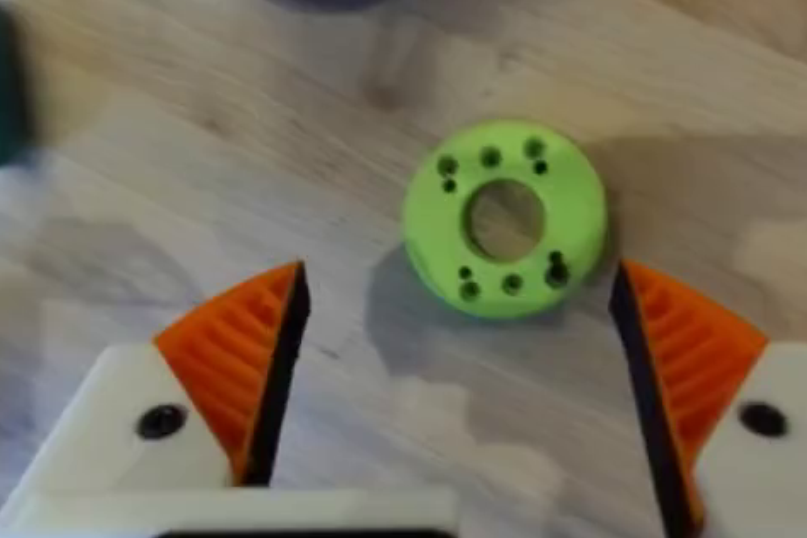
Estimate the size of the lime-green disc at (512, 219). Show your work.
Real size ≈ 8.8 cm
Edge pixels: (404, 219), (606, 219)
Apparent size = 606 - 404 = 202 px
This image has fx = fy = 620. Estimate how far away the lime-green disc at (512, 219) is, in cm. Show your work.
Distance = focal length × real size / apparent size = 620 × 8.8 / 202 = 27.0 cm
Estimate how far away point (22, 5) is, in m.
0.33
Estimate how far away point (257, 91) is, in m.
0.31
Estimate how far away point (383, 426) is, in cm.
30.9
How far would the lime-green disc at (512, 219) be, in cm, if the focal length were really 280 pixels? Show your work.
Distance = focal length × real size / apparent size = 280 × 8.8 / 202 = 12.2 cm
